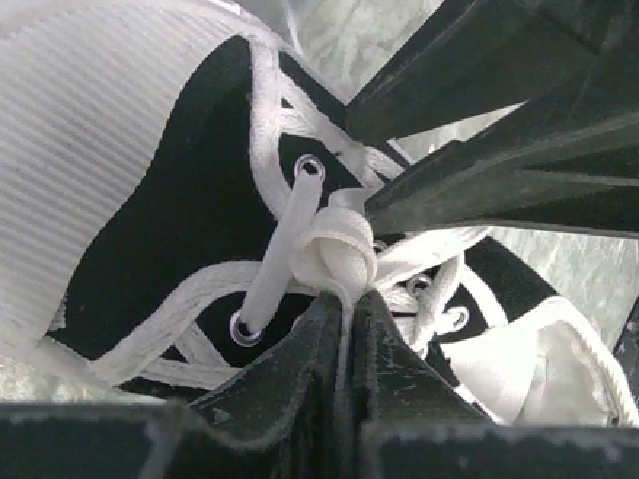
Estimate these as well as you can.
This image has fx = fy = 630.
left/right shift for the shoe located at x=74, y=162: 49 mm to the left.
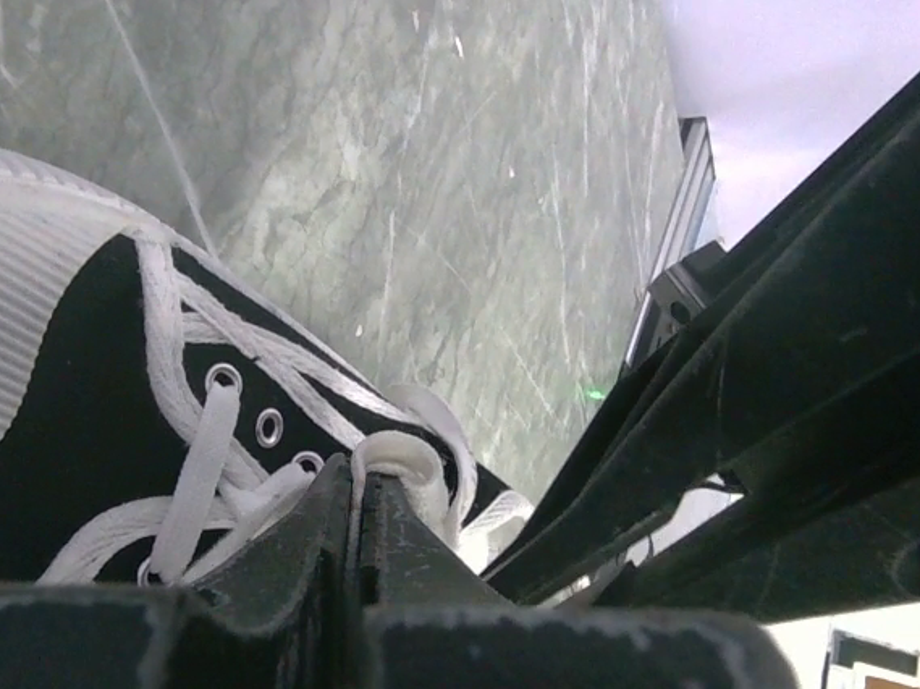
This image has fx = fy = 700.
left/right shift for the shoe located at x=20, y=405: 55 mm to the left.
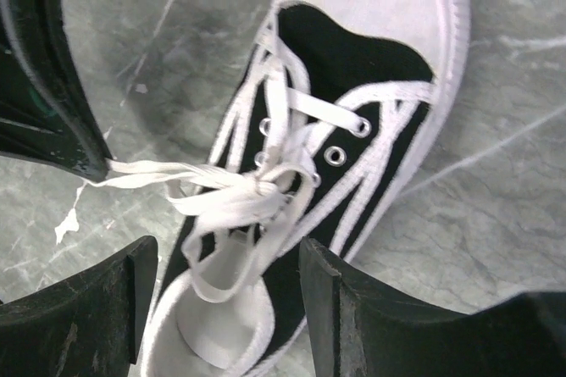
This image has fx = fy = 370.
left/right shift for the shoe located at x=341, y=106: 48 mm to the right.
